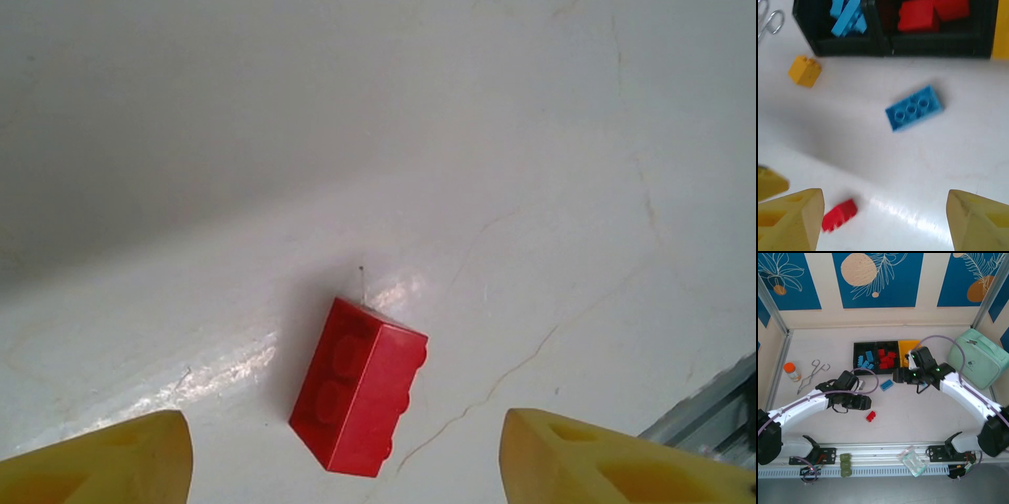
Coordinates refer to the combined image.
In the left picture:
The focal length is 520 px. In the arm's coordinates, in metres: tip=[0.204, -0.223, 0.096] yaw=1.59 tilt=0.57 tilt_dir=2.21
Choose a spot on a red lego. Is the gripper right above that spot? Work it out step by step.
Red lego: pixel (361, 383)
Spot straight below the gripper: (227, 327)
Error right in the picture ~ 0.032 m
Error up in the picture ~ -0.015 m
Picture right, in the arm's axes = (cos(yaw), sin(yaw)) = (cos(1.59), sin(1.59)) = (-0.019, 1.000)
Picture up, in the arm's axes = (-sin(yaw), cos(yaw)) = (-1.000, -0.019)
Move = error right * picture right + error up * picture up = 0.032 * (-0.019, 1.000) + (-0.015) * (-1.000, -0.019) = (0.014, 0.032) m
New position = tip + move = (0.204, -0.223) + (0.014, 0.032) = (0.218, -0.191) m
Distance to move = sqrt(0.014**2 + 0.032**2) = 0.035 m
Lined up (within 0.02 m)? 0.035 >= 0.02, so no
